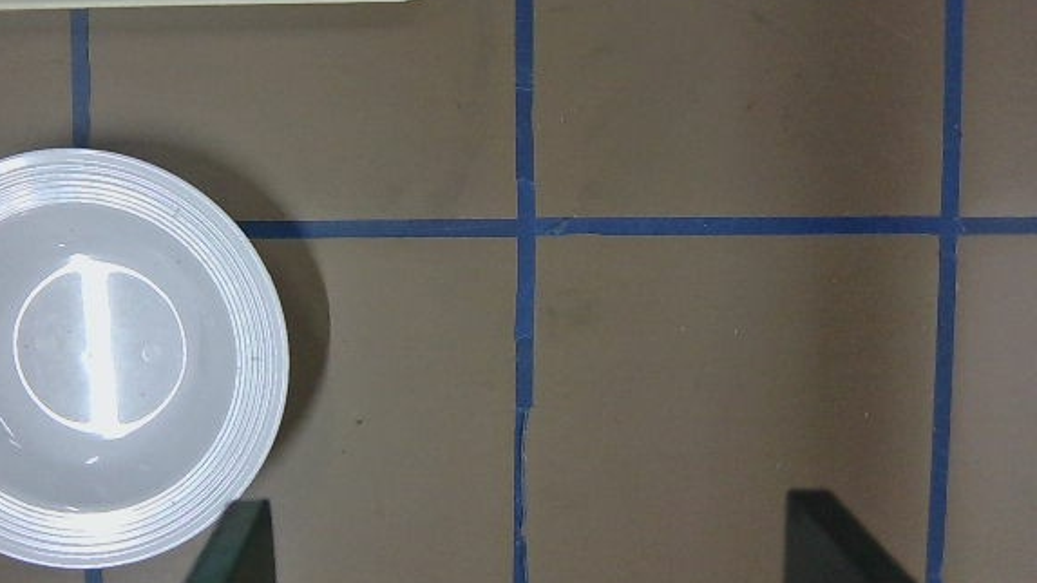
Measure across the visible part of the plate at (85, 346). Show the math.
True span ≈ 22.5 cm
Edge pixels: (83, 151), (83, 567)
Span in pixels = 567 - 151 = 416 px
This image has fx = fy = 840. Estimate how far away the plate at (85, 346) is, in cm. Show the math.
Distance from the camera = focal length × true span / span in pixels = 840 × 22.5 / 416 = 45.4 cm
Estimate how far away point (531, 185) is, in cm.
47.2
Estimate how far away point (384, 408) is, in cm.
47.9
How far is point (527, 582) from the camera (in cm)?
48.7
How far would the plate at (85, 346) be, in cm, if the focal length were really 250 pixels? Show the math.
Distance from the camera = focal length × true span / span in pixels = 250 × 22.5 / 416 = 13.5 cm
